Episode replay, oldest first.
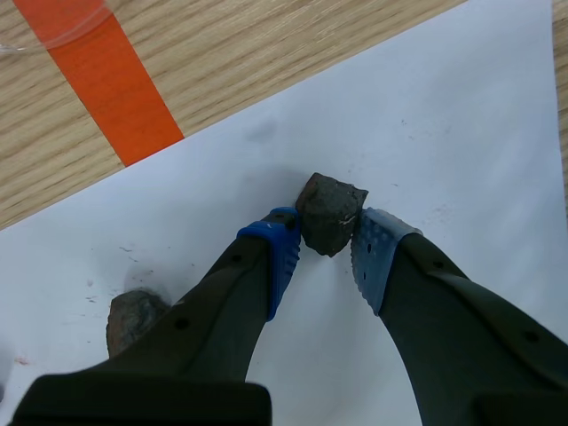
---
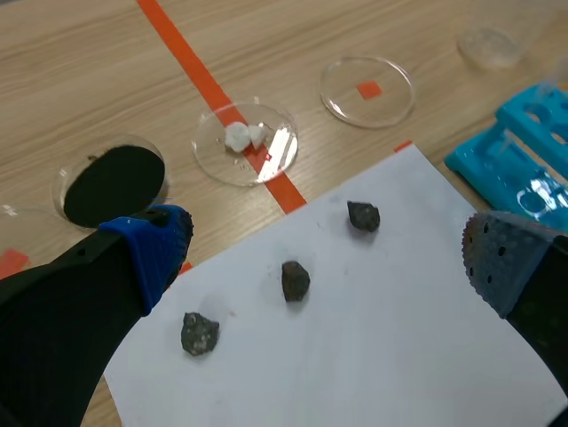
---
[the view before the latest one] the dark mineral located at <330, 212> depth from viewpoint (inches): 4.7
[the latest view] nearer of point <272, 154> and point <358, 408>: point <358, 408>
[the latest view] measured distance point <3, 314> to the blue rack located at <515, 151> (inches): 13.7
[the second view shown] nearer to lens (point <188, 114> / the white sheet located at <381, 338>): white sheet located at <381, 338>
